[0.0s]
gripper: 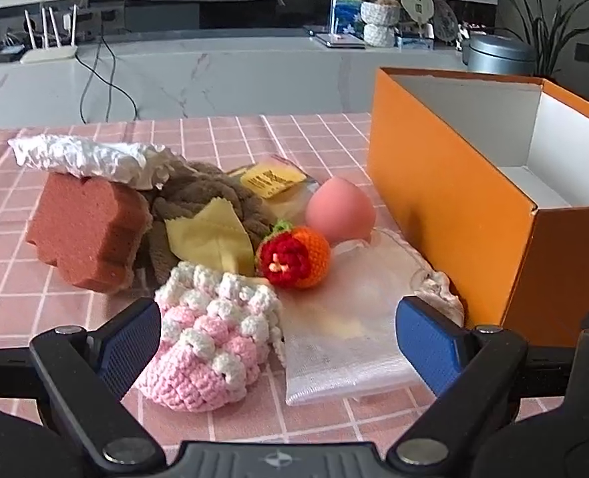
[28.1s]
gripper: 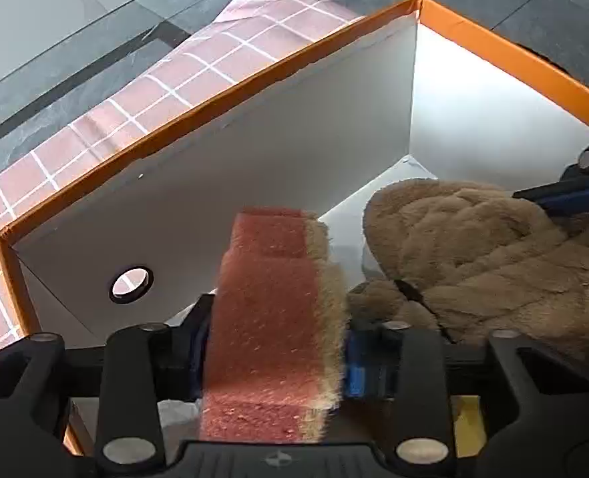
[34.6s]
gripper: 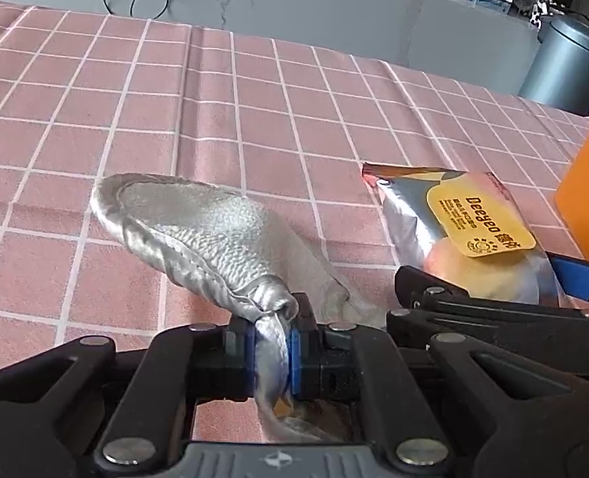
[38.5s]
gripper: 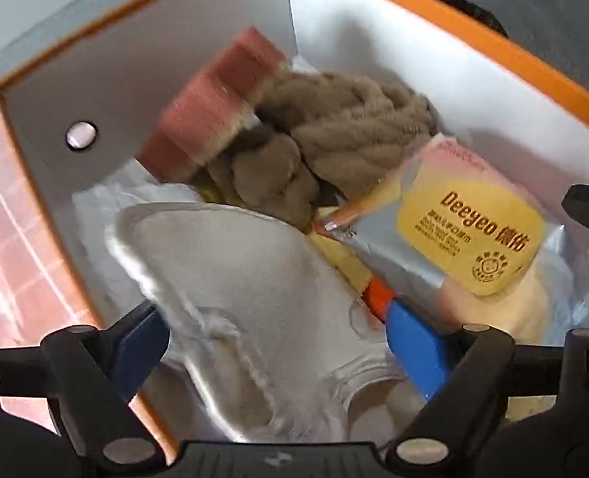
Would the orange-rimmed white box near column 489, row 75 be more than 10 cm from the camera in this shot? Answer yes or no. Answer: Yes.
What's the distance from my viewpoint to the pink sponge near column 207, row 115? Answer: 21.6 cm.
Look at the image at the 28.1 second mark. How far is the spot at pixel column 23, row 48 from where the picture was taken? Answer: 109.6 cm.
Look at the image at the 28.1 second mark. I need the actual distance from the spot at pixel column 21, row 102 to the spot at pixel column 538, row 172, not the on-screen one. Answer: 118.0 cm.
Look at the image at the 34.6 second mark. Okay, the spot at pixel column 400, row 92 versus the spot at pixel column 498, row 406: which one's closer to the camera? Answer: The spot at pixel column 498, row 406.
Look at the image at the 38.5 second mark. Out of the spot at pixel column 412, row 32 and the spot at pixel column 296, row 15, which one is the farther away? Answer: The spot at pixel column 296, row 15.
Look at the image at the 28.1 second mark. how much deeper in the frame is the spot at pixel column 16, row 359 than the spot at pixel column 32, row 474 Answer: 2.6 cm.
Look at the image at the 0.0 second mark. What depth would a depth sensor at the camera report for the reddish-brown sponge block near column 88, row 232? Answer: 30.2 cm.
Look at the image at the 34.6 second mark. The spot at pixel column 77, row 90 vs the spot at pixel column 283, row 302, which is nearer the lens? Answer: The spot at pixel column 283, row 302.
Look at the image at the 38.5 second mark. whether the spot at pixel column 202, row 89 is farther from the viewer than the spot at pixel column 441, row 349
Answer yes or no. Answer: Yes.
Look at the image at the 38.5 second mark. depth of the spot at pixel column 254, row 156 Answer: 23.8 cm.
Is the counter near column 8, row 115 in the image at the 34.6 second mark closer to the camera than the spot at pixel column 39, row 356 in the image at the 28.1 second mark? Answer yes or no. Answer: No.
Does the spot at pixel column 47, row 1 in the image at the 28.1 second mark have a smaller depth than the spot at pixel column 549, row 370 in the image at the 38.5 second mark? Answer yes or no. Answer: No.
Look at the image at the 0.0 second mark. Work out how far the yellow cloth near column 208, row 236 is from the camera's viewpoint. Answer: 33.2 cm.
